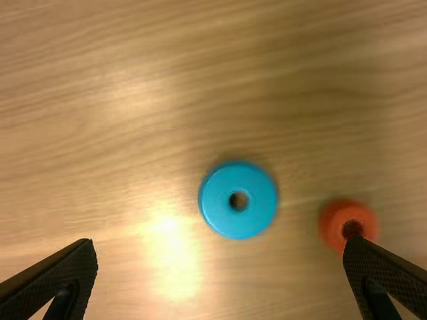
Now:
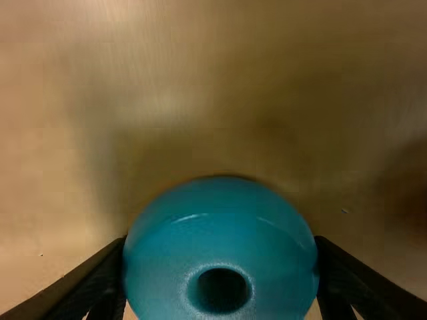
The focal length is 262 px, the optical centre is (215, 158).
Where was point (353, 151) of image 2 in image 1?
[280, 191]
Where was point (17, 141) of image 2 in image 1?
[155, 178]
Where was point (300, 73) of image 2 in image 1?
[258, 161]
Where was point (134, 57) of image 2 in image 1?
[203, 153]
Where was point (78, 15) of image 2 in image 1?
[188, 139]
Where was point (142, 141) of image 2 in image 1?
[201, 181]
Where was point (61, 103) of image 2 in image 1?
[175, 166]
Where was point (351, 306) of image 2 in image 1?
on the gripper
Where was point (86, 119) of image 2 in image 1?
[183, 172]
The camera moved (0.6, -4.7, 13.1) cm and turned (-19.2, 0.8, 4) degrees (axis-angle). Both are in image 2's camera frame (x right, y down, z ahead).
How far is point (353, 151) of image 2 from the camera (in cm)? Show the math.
In image 1: (280, 191)
Lens distortion: small
With the camera's turn undone = (280, 191) rotated by (19.2, -0.8, -4) degrees = (276, 98)
Disparity in x = 276 - 353 = -77 px
Pixels from centre = 276 - 215 = 61 px
Depth = (focal length * move right - pixels from centre * move ahead) / disparity = (262 * 0.6 - 61 * 13.1) / (-77) = (157.2 - 799.1) / (-77) = -641.9 / (-77) = 8.3 cm
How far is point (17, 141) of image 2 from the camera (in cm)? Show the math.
In image 1: (155, 178)
Lens distortion: small
With the camera's turn undone = (155, 178) rotated by (19.2, -0.8, -4) degrees = (148, 93)
Disparity in x = 148 - 17 = 131 px
Pixels from centre = 148 - 215 = -67 px
Depth = (focal length * move right - pixels from centre * move ahead) / disparity = (262 * 0.6 - (-67) * 13.1) / 131 = (157.2 - (-877.7)) / 131 = 1034.9 / 131 = 7.9 cm
